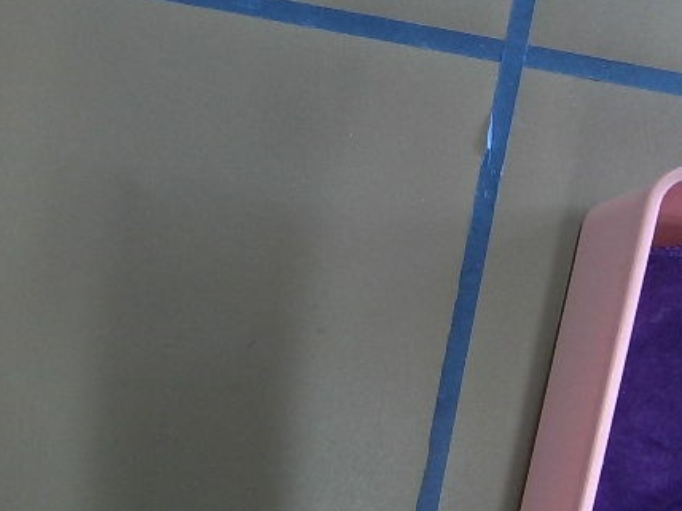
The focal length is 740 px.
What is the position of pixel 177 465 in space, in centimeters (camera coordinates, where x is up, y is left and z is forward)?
(-9.7, 7.5, 34.8)

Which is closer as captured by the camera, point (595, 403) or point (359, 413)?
point (595, 403)

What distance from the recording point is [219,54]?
334 mm

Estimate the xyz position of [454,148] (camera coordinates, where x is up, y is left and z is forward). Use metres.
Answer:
(0.048, -0.052, 0.331)

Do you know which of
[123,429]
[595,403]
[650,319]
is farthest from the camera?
[123,429]

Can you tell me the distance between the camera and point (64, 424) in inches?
13.76

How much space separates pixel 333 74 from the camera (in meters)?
0.332

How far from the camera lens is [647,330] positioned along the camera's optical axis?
326mm

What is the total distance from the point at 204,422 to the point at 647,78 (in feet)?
0.840

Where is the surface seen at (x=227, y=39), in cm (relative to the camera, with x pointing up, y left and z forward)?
(9.7, 5.1, 33.3)

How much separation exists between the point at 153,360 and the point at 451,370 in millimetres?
137

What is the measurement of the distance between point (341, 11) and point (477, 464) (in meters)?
0.216

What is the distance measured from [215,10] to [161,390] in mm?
175

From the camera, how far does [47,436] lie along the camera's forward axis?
350 mm

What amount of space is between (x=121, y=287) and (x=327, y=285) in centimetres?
9.4

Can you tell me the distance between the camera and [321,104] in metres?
0.333

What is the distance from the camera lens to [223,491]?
0.347 m

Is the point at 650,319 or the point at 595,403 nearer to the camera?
the point at 595,403

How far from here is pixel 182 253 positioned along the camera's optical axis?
34.1cm

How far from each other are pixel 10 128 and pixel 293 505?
0.706 feet

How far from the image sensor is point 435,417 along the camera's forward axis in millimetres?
340

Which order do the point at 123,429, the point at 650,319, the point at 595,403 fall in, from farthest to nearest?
1. the point at 123,429
2. the point at 650,319
3. the point at 595,403
